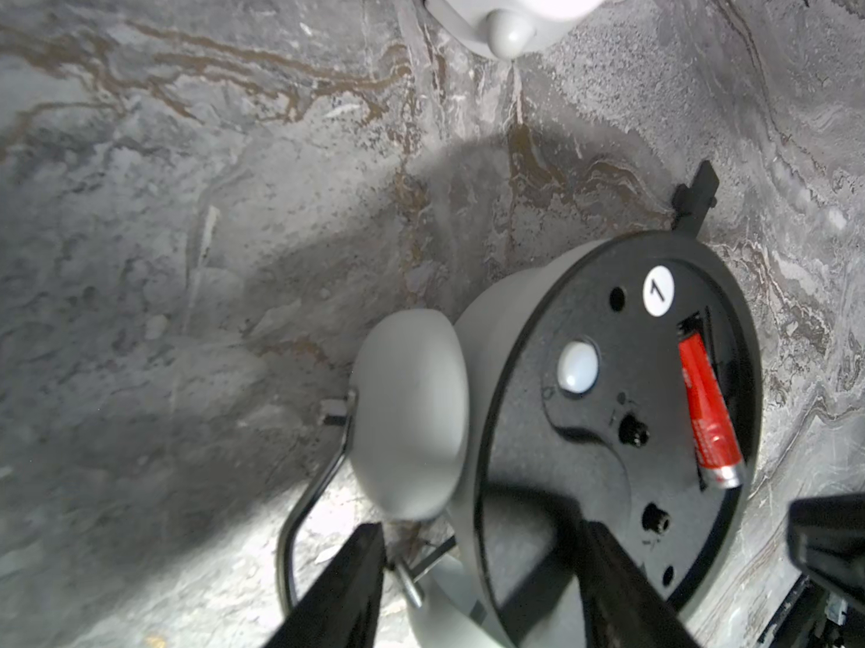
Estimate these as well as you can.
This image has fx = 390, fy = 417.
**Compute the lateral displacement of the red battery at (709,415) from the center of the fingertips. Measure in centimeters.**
Approximately 6.7 cm right.

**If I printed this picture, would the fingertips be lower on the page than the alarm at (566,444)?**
Yes.

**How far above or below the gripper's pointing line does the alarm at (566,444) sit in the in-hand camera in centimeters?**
About 2.3 cm up.

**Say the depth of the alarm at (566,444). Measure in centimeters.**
Roughly 9.3 cm from the viewpoint.

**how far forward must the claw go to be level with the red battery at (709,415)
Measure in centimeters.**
Estimated 3.0 cm.

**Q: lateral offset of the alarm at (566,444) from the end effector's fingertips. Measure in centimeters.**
Maybe 2.0 cm right.

